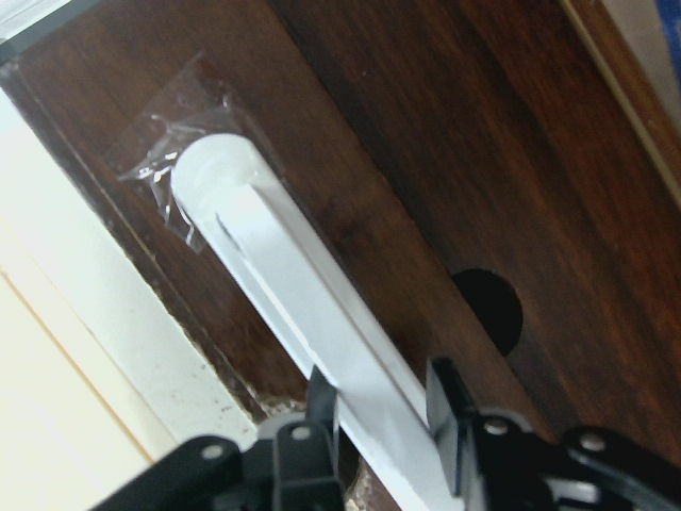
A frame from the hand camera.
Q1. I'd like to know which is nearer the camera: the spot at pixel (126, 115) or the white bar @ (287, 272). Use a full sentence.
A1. Depth-wise, of the spot at pixel (126, 115) and the white bar @ (287, 272), the nearer is the white bar @ (287, 272).

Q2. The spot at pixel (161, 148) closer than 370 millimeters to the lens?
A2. yes

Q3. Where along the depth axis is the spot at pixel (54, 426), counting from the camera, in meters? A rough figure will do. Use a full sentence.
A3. From the viewpoint of this photo, the spot at pixel (54, 426) is 0.19 meters away.

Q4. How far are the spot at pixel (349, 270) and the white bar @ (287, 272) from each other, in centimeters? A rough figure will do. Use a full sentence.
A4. The estimated distance from the white bar @ (287, 272) to the spot at pixel (349, 270) is 5 centimeters.

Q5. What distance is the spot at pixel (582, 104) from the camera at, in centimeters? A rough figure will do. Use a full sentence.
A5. Along the camera's viewing axis, the spot at pixel (582, 104) is 20 centimeters out.

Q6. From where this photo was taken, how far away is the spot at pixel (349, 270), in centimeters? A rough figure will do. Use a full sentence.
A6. From the lens, the spot at pixel (349, 270) is about 19 centimeters away.

